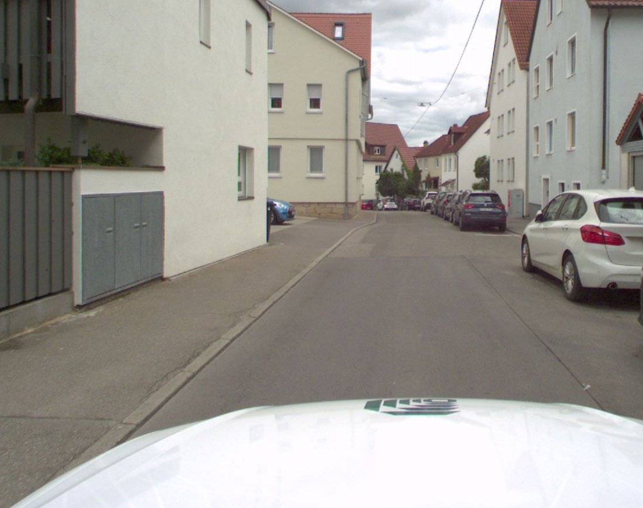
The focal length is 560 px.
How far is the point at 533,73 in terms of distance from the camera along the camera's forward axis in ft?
82.3

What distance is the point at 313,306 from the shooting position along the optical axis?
7.58 metres

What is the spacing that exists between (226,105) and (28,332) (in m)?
6.26

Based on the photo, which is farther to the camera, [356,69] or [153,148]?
[356,69]

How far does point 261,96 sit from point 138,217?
21.0ft

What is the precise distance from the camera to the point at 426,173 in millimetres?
64907

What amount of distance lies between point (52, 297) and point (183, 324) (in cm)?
144

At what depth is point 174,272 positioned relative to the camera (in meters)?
9.33

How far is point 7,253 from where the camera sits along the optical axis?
598 cm

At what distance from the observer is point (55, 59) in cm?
669

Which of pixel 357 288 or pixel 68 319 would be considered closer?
pixel 68 319

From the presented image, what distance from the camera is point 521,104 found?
27.9 m

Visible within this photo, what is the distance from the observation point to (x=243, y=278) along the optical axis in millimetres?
9493

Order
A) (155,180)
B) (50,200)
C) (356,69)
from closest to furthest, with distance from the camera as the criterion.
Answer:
(50,200), (155,180), (356,69)

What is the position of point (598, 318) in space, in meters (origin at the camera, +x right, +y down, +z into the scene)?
(3.37, 0.78, 6.56)

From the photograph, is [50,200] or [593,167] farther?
[593,167]

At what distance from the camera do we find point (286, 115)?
26632 millimetres

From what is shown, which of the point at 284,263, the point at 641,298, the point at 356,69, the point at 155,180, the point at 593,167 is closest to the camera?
the point at 641,298

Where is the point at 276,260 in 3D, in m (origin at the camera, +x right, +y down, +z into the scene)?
(-0.83, 0.09, 11.81)

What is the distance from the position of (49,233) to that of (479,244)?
11159 millimetres

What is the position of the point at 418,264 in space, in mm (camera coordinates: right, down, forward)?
(2010, 194, 11354)

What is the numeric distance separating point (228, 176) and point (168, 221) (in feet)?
9.37

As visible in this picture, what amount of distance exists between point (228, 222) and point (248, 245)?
1455 millimetres
